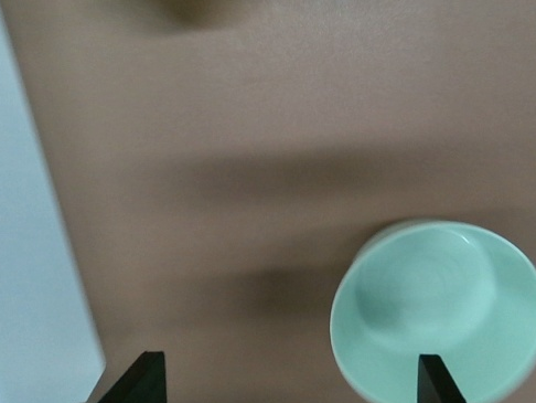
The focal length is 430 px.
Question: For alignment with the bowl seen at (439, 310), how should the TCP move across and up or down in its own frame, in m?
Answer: Go 0.089 m right and 0.023 m down.

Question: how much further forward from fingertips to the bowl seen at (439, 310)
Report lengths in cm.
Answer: About 12.0 cm, forward only.

